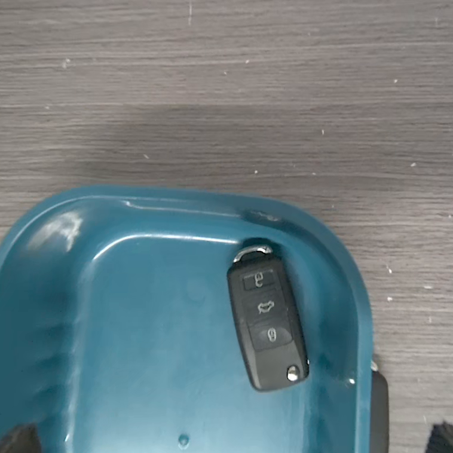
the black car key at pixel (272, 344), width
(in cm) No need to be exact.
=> It's about 3 cm across.
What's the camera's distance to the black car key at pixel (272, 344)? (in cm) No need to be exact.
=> Looks like 20 cm.
